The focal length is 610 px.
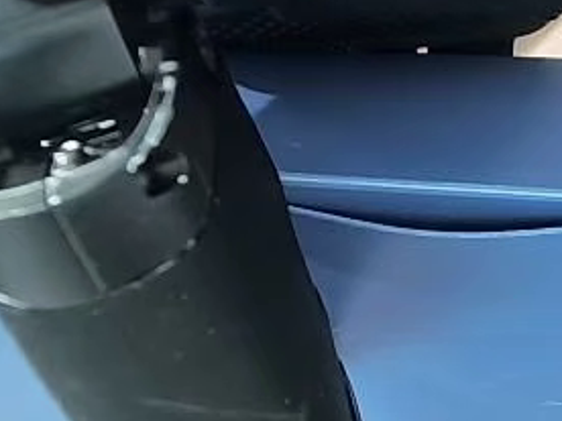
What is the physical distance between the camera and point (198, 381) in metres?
0.063

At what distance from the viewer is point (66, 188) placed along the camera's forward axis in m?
0.053

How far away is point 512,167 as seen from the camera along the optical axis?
0.080 m

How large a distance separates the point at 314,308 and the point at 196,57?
0.031m

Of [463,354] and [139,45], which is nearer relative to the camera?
[139,45]

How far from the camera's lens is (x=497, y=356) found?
0.098 metres

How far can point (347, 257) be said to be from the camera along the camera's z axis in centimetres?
8.5

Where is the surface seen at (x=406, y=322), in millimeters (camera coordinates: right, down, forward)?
(20, 17, 93)

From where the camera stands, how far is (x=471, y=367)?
3.94 inches

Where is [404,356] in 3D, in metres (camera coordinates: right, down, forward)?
(0.020, 0.024, 0.098)

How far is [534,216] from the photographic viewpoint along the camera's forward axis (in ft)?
0.266

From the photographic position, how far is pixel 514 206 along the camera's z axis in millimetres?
80

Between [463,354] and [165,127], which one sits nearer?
[165,127]

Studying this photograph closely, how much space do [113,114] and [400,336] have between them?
0.058 meters

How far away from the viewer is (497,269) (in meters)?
0.086

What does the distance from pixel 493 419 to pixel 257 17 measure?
0.085 metres

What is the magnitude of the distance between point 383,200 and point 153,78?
0.036 m

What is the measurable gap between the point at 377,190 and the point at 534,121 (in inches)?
1.02

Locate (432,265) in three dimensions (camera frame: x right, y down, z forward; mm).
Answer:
(22, 8, 86)

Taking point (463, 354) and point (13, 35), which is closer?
point (13, 35)

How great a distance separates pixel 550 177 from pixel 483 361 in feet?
0.116
